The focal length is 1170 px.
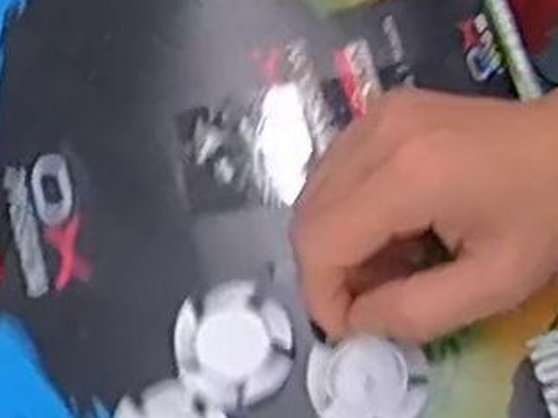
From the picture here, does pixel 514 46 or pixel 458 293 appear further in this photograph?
pixel 514 46

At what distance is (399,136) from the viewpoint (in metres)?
0.375

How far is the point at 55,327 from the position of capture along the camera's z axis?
0.428 meters

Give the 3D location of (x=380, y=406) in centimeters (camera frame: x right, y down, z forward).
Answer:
(3.5, 6.8, 40.3)

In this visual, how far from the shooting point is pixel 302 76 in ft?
1.474

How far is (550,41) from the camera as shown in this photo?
1.182m

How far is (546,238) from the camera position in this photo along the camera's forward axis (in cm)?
37.2

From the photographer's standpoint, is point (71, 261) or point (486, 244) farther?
point (71, 261)

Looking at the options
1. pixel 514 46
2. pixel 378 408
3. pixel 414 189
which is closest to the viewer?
pixel 414 189

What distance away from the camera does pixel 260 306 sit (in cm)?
42.2

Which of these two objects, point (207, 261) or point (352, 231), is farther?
point (207, 261)

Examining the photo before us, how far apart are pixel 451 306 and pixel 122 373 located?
0.399 ft

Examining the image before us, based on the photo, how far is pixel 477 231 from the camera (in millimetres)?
375

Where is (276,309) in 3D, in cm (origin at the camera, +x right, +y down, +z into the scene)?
(-0.1, 3.6, 42.5)

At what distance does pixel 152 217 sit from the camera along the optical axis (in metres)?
0.438

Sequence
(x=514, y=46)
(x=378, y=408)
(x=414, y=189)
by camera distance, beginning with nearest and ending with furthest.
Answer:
(x=414, y=189)
(x=378, y=408)
(x=514, y=46)

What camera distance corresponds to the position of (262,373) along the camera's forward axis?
407 mm

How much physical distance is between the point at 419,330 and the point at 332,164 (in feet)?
0.213

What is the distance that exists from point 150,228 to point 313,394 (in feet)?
0.288

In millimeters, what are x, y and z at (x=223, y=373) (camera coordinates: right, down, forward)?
(-19, 57, 408)

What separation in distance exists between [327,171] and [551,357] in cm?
10.3

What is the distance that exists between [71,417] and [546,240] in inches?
6.92
